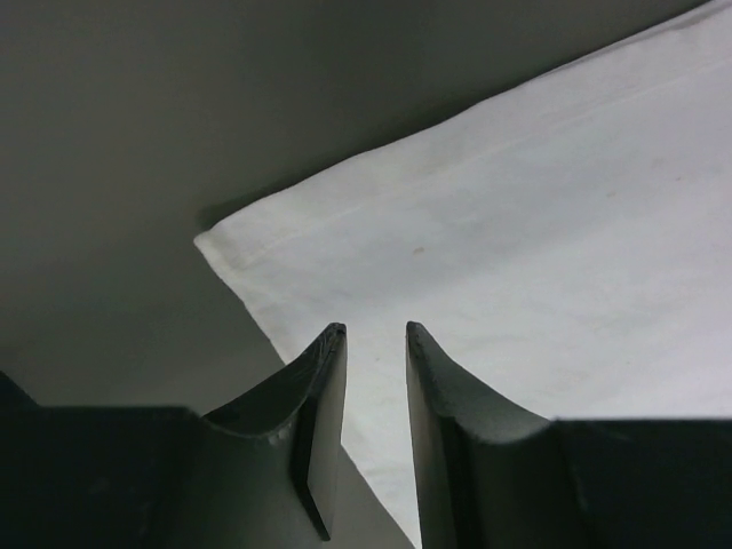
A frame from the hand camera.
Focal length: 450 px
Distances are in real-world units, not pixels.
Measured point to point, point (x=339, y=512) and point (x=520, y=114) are 0.260 meters apart.
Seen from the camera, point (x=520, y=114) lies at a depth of 0.173 meters.
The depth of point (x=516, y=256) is 0.206 meters.
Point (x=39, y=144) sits 0.159 meters from the camera.
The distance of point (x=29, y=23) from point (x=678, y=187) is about 0.256 meters.
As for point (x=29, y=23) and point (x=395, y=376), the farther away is point (x=395, y=376).
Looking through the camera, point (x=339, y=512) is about 0.291 meters away.
